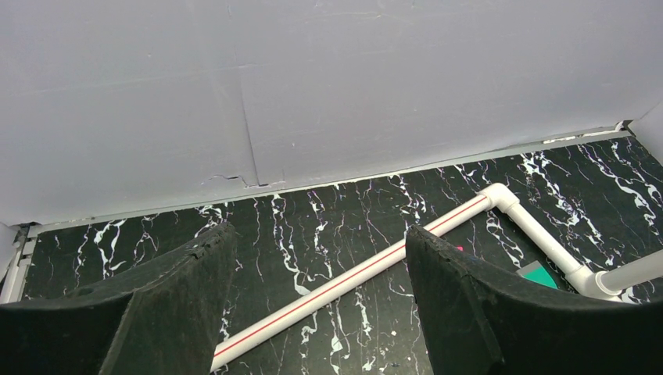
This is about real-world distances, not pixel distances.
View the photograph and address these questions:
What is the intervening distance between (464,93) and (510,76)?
0.237ft

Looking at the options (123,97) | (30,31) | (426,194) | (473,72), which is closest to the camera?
(30,31)

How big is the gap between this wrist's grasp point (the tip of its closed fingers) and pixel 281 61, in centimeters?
31.0

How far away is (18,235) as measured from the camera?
54.0 centimetres

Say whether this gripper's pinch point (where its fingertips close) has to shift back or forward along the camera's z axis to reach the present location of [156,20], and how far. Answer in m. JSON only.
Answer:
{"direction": "forward", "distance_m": 0.186}

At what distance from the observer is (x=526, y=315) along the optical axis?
0.202 feet

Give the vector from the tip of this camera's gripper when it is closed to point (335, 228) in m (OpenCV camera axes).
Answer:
(0.018, 0.043, 0.394)

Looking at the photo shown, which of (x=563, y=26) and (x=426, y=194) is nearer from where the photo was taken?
(x=563, y=26)

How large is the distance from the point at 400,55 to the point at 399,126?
0.13 meters

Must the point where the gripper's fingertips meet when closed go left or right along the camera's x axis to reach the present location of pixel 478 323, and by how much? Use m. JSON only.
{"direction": "right", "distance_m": 0.039}

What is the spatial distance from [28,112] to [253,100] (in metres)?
0.26

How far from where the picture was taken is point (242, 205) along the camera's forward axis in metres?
0.56

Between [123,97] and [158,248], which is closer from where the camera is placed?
[123,97]

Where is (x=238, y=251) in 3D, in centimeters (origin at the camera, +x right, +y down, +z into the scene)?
(-13.4, 9.2, 51.8)

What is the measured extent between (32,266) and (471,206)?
2.219 ft

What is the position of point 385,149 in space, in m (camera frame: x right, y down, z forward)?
(0.102, -0.070, 0.577)

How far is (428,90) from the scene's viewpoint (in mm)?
493

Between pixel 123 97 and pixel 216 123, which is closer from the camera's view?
pixel 123 97

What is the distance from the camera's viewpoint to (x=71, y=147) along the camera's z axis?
439 mm

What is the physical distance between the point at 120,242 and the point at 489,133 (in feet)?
2.13

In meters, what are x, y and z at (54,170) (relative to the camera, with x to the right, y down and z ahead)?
(-0.377, -0.028, 0.465)

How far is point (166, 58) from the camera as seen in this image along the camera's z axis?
370mm

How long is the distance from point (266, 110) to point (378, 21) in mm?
179

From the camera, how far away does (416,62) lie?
44.6 centimetres

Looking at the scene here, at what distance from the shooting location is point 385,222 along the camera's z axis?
55.2 centimetres

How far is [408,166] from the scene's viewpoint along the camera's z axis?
613mm

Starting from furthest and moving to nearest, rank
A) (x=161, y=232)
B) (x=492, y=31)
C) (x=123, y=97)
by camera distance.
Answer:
(x=161, y=232) → (x=492, y=31) → (x=123, y=97)
